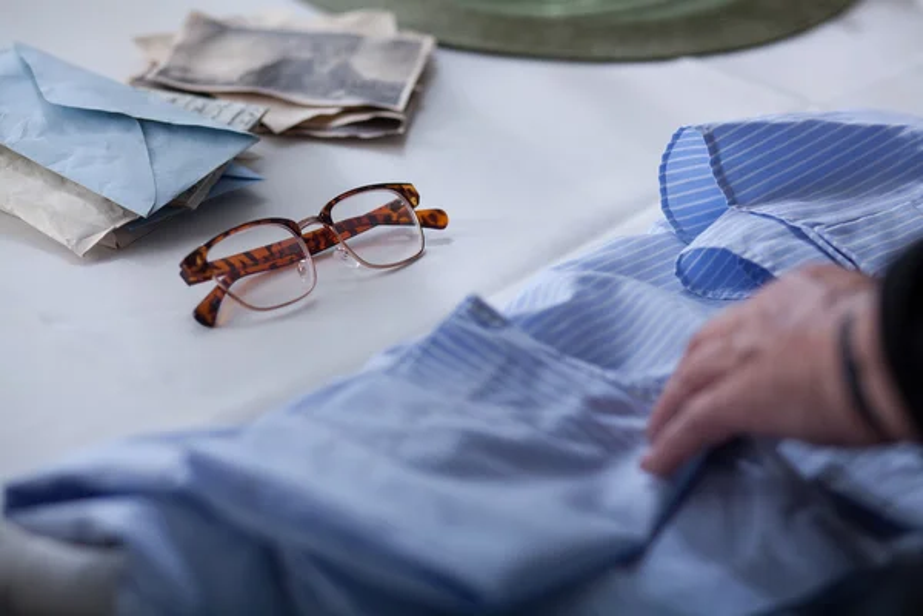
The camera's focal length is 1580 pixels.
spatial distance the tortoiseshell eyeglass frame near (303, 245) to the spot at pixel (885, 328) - 0.374m
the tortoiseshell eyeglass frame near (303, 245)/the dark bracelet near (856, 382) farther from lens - the tortoiseshell eyeglass frame
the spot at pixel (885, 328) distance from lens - 0.626m
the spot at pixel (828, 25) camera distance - 1.193m
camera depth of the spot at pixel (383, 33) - 1.121m
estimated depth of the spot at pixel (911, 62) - 1.133m
